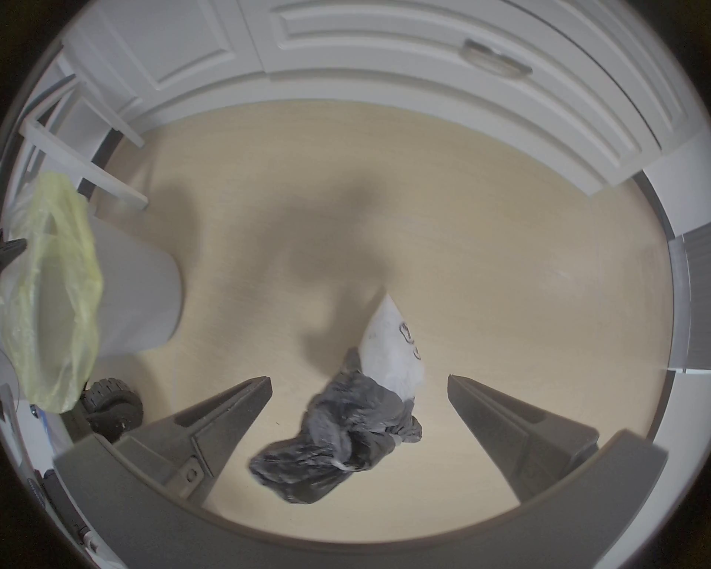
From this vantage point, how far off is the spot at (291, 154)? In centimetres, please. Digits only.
28.0
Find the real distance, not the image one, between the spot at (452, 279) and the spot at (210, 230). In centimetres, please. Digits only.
38.4
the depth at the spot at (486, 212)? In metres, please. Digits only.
0.261
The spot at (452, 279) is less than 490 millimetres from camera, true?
Yes.
